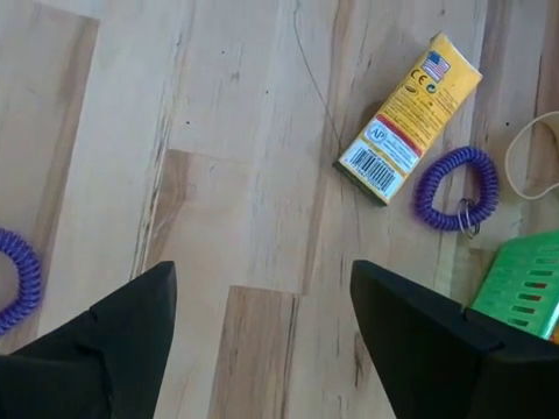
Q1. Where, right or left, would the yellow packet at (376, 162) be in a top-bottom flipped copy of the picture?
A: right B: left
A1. A

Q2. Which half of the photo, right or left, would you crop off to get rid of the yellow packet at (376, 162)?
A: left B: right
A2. B

